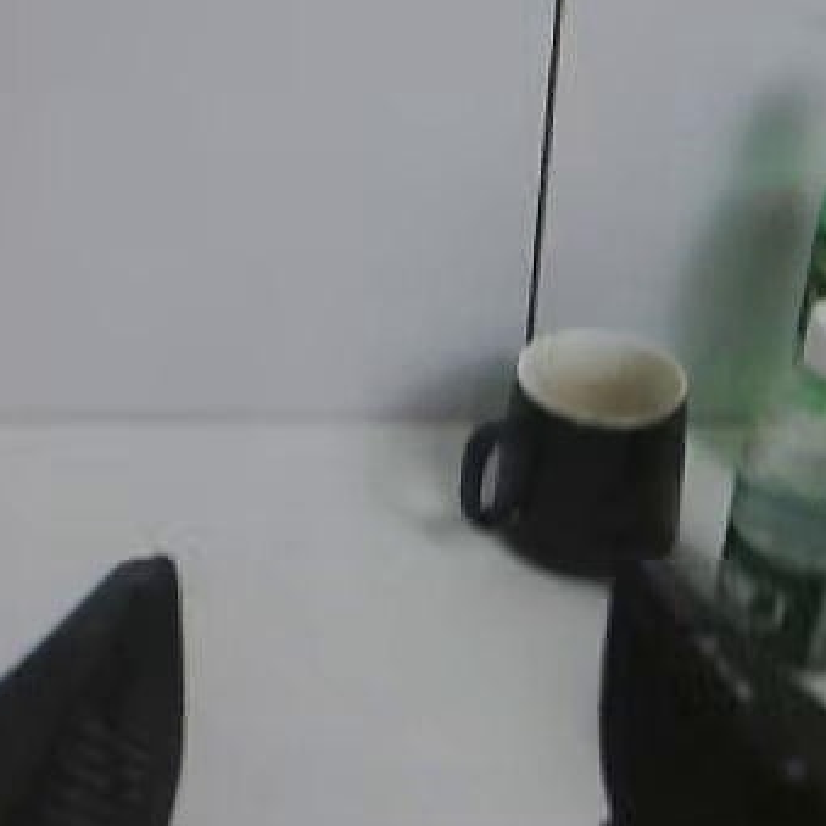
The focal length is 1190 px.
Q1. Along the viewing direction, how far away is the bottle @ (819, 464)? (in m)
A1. 0.466

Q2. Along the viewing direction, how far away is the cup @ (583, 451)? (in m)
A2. 0.545

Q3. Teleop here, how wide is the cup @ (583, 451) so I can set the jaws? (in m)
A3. 0.103

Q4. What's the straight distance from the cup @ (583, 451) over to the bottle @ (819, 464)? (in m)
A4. 0.110

